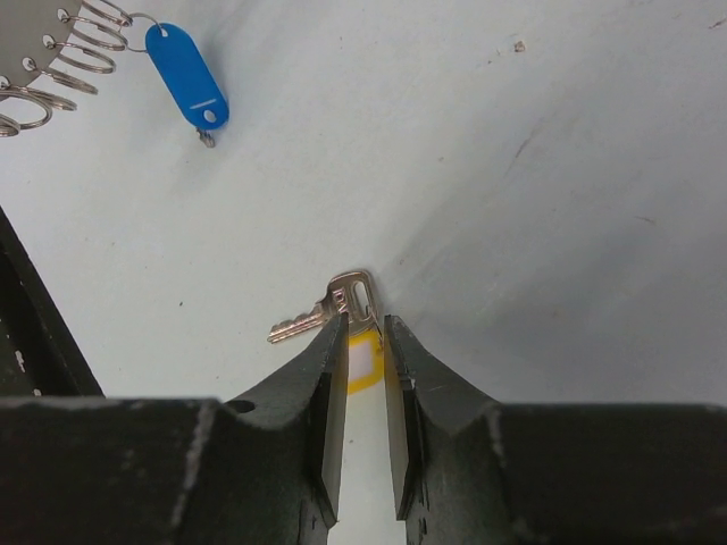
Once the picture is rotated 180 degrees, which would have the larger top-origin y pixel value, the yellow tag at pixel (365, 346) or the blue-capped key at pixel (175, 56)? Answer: The blue-capped key
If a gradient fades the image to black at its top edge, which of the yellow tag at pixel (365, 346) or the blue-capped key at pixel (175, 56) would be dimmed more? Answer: The blue-capped key
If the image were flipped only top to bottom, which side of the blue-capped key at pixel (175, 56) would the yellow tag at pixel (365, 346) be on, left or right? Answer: Right
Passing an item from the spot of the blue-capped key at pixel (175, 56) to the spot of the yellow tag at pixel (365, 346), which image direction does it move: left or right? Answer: Right
